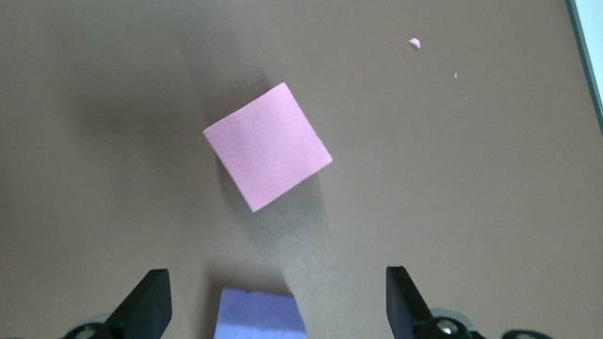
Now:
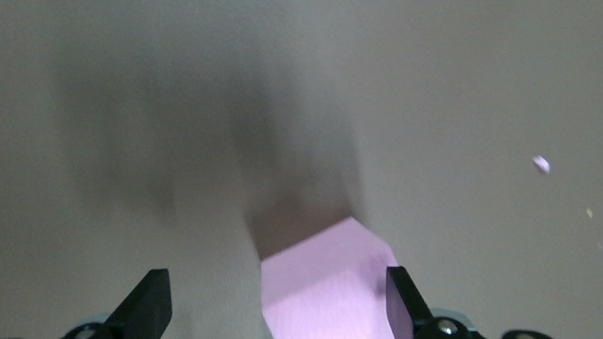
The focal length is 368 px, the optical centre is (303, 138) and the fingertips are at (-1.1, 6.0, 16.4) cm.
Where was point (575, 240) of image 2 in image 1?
[447, 96]
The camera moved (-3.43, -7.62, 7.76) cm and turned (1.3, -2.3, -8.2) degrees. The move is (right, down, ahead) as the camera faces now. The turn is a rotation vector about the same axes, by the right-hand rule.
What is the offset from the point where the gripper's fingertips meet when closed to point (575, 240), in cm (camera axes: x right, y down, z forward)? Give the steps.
Match in image 1: (447, 96)
Lens distortion: small
Corrected for the turn = (447, 96) rotated by (-1.3, 2.3, 8.2) degrees = (468, 126)
Shift in y = 126 − 240 = -114 px
Pixels from centre = 126 − 138 = -12 px
Depth = (focal length × move down − pixels from centre × move ahead) ÷ shift = (368 × (-7.62) − (-12) × 7.76) ÷ (-114) = (-2804.16 − (-93.12)) ÷ (-114) = -2711.04 ÷ (-114) = 23.8 cm
Right of the camera ≈ 17.8 cm
Down from the camera ≈ 6.6 cm
Offset = (right, down, depth) − fingertips = (17.8, 6.6, 23.8) − (-1.1, 6.0, 16.4) = (18.9, 0.6, 7.4) cm
Is that point where the fingertips would close? no
